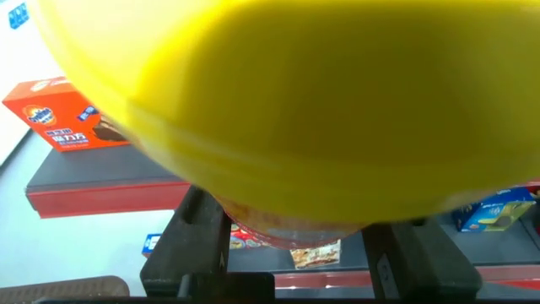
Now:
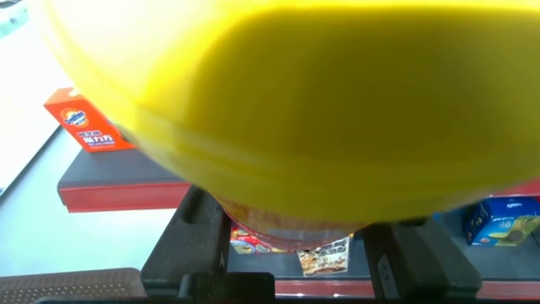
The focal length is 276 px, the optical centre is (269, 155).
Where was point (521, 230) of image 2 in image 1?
[510, 215]
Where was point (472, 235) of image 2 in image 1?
[461, 221]
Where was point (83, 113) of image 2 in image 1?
[50, 110]
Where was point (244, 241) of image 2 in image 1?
[234, 236]
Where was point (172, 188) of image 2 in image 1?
[156, 189]
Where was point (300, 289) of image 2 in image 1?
[293, 282]
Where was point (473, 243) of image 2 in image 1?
[463, 230]
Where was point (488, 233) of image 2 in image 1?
[477, 219]
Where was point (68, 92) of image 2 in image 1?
[31, 86]
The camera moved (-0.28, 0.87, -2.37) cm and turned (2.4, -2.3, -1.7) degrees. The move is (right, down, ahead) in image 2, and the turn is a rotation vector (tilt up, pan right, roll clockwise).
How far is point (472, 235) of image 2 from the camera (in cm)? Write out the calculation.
Match in image 1: (461, 221)
Lens distortion: small
With the camera's turn undone = (461, 221) rotated by (-2.4, 2.3, 1.7) degrees = (478, 242)
Parallax in y = 242 - 235 = 7 px, too small to triangulate
Depth by eye ~ 60.8 cm
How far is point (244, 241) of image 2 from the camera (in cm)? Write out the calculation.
Match in image 1: (234, 236)
Lens distortion: small
With the camera's turn undone = (234, 236) rotated by (-2.4, 2.3, 1.7) degrees = (242, 247)
Parallax in y = 247 - 241 = 6 px, too small to triangulate
Depth by eye ~ 65.5 cm
